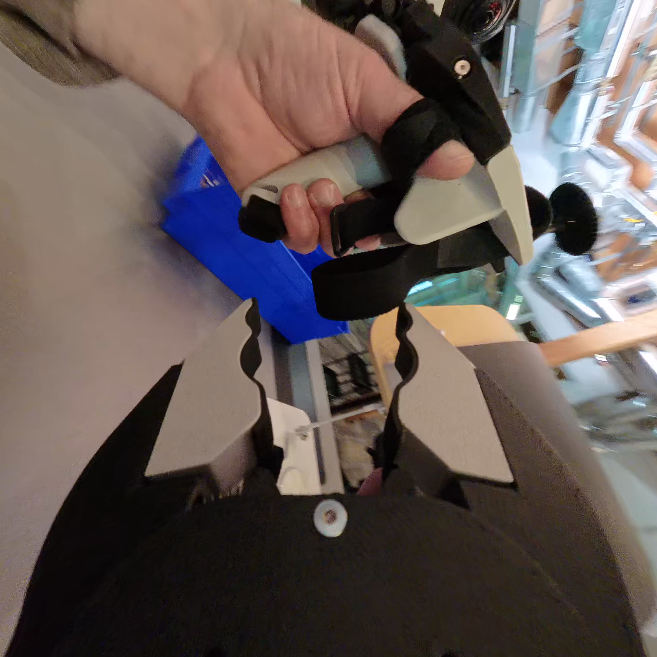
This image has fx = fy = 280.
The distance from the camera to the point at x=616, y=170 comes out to 2.223 meters.
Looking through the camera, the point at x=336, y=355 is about 3.274 meters away.
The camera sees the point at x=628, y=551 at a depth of 0.295 meters.
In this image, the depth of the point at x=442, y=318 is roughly 0.334 meters.
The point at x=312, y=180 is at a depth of 0.151 meters.
